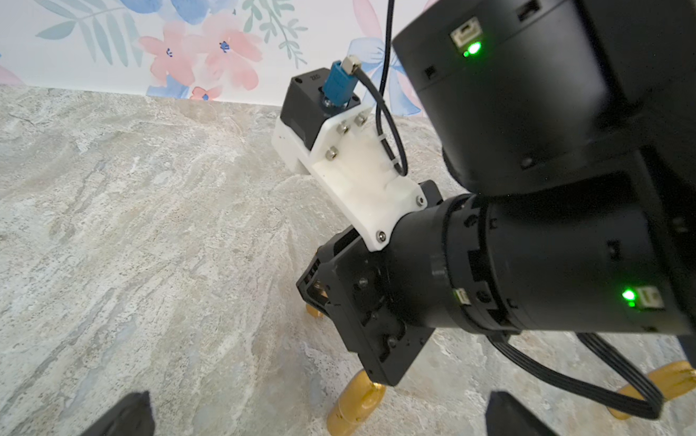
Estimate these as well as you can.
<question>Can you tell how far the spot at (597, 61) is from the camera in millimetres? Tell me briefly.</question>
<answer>That's 95 mm.</answer>
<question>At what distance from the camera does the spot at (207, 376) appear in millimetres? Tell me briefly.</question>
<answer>About 232 mm.</answer>
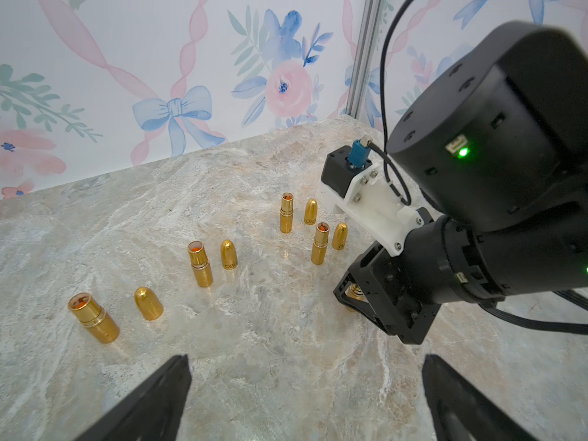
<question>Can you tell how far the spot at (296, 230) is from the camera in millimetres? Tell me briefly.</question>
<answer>That's 389 mm.</answer>
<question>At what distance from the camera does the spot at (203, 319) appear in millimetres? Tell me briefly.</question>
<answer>About 280 mm.</answer>
